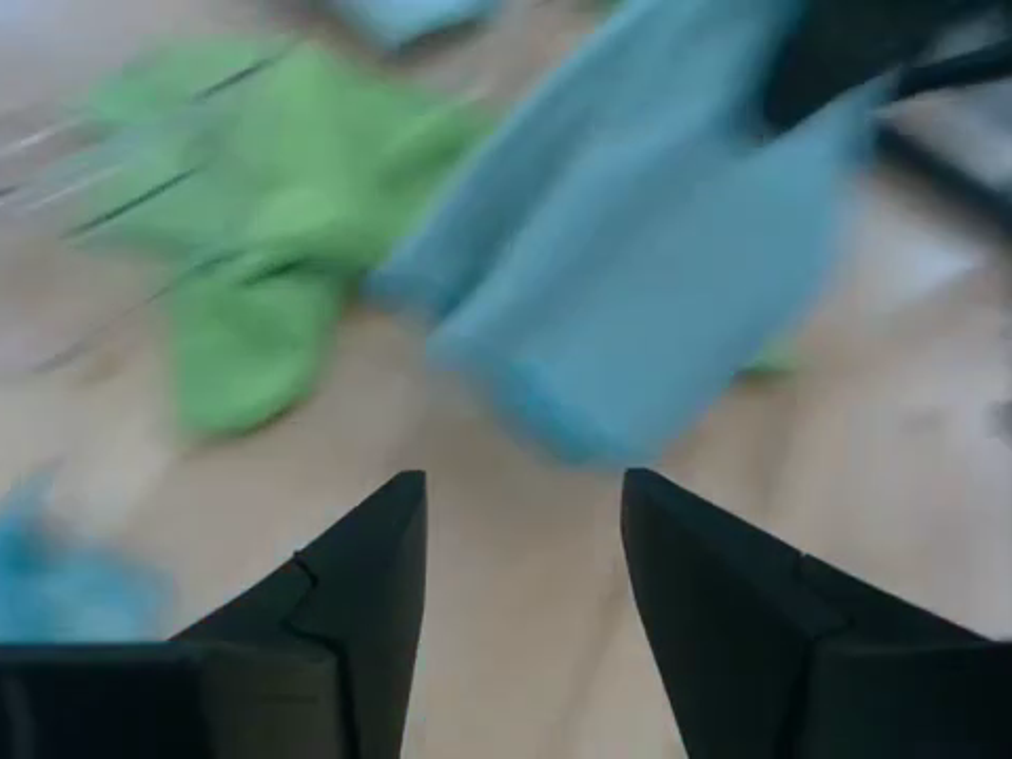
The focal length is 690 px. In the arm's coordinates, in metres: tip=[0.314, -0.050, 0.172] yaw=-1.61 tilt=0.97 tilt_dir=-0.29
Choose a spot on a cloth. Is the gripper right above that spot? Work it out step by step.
Cloth: pixel (340, 144)
Going straight down, the gripper lands at: (327, 685)
Offset right in the image ~ -0.029 m
Offset up in the image ~ 0.247 m
Image right, in the arm's axes = (cos(yaw), sin(yaw)) = (cos(-1.61), sin(-1.61)) = (-0.039, -0.999)
Image up, in the arm's axes = (-sin(yaw), cos(yaw)) = (0.999, -0.039)
Move = offset right * image right + offset up * image up = -0.029 * (-0.039, -0.999) + 0.247 * (0.999, -0.039) = (0.248, 0.019) m
Goal = tip + move = (0.314, -0.050) + (0.248, 0.019) = (0.562, -0.031) m
Length of the move = sqrt(0.248**2 + 0.019**2) = 0.249 m
Lined up (within 0.02 m)? 0.249 >= 0.02, so no
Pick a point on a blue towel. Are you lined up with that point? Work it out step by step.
Blue towel: pixel (26, 589)
Going straight down, the gripper lands at: (327, 685)
Offset right in the image ~ -0.105 m
Offset up in the image ~ 0.022 m
Image right, in the arm's axes = (cos(yaw), sin(yaw)) = (cos(-1.61), sin(-1.61)) = (-0.039, -0.999)
Image up, in the arm's axes = (-sin(yaw), cos(yaw)) = (0.999, -0.039)
Move = offset right * image right + offset up * image up = -0.105 * (-0.039, -0.999) + 0.022 * (0.999, -0.039) = (0.026, 0.104) m
Goal = tip + move = (0.314, -0.050) + (0.026, 0.104) = (0.340, 0.054) m
Length of the move = sqrt(0.026**2 + 0.104**2) = 0.107 m
Lined up (within 0.02 m)? 0.107 >= 0.02, so no
